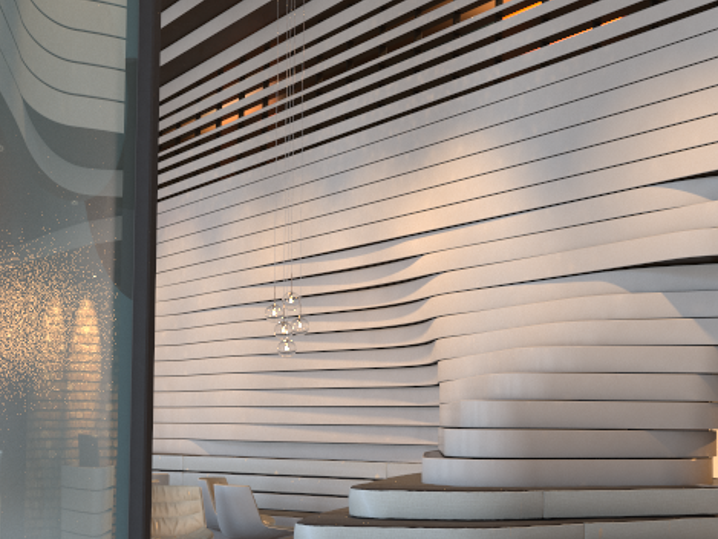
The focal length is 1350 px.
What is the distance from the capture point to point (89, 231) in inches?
72.3

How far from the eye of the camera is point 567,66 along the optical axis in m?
9.82

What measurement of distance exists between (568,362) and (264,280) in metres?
5.67

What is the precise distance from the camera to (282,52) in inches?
551

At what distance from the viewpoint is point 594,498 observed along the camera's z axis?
7.92 meters

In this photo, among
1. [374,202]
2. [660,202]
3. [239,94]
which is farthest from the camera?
[239,94]

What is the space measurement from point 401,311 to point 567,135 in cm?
287

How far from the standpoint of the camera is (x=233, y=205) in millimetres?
14655

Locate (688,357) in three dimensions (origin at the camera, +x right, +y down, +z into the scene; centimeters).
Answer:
(210, 56, 860)

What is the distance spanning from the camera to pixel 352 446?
13323 mm

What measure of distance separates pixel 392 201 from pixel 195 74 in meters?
4.94

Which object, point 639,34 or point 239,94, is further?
point 239,94

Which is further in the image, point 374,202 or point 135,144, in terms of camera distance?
point 374,202

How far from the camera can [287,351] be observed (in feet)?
39.1

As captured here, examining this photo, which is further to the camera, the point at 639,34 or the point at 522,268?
the point at 522,268

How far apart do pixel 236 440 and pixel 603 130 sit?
6354mm

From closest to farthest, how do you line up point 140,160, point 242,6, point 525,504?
point 140,160 < point 525,504 < point 242,6

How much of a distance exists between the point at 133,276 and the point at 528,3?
29.2 ft

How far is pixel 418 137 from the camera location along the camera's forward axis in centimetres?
1147

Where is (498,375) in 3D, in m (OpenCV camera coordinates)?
(0.91, 0.69, 8.74)

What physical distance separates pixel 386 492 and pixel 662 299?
7.85 ft

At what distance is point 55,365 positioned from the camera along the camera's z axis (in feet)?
5.74

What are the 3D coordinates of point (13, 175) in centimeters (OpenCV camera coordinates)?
(-43, -12, 169)
